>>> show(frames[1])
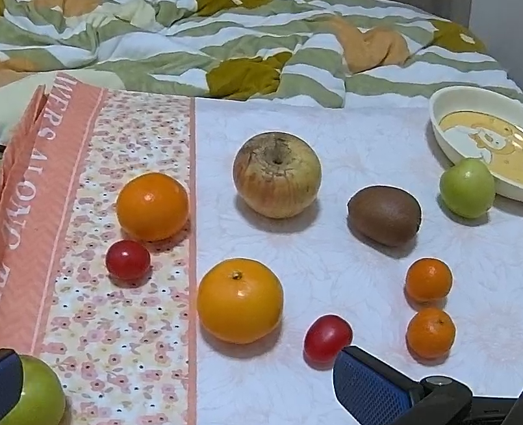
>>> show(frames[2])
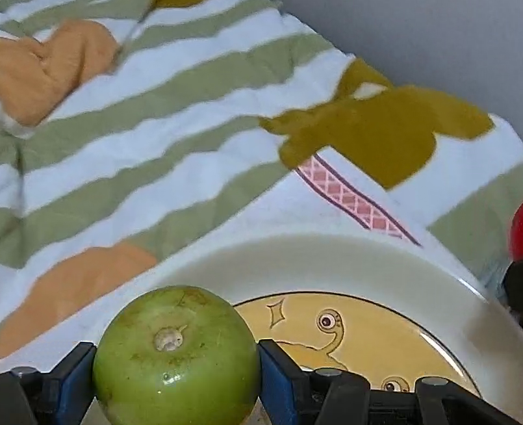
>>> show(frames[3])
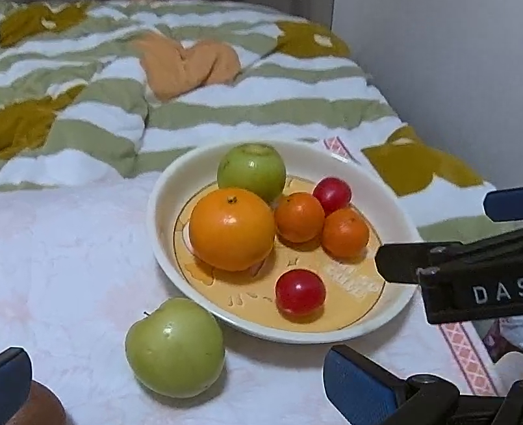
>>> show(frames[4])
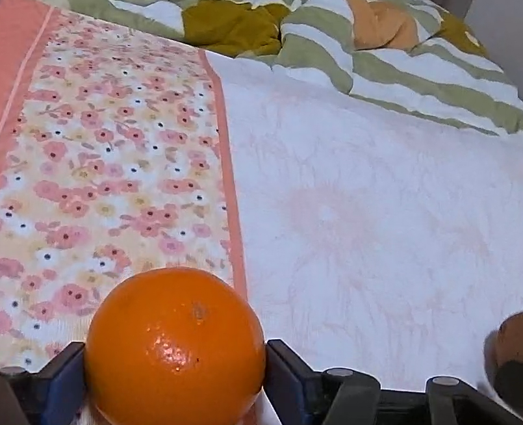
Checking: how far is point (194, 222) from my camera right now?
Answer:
8.4 inches
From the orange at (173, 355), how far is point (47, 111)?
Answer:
6.2 inches
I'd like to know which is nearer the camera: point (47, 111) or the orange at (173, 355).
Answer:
the orange at (173, 355)
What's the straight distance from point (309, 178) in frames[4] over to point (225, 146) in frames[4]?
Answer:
1.9 inches
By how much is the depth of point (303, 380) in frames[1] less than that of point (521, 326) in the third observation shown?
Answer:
16.8 inches
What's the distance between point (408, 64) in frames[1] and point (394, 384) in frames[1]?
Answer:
43.5 inches
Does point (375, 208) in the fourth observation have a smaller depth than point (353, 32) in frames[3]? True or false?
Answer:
true
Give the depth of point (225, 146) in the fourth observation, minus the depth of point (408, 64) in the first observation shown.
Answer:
-33.0 inches
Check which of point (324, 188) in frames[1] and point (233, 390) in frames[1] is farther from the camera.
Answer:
point (324, 188) in frames[1]
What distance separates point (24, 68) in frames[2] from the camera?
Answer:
23.8 inches
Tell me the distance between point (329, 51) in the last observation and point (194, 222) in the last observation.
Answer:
21.3 inches
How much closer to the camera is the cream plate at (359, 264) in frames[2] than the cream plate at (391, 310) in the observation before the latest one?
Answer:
3.4 inches
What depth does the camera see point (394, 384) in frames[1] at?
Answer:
4.4 inches
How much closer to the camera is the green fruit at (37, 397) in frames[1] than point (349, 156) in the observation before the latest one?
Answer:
9.5 inches
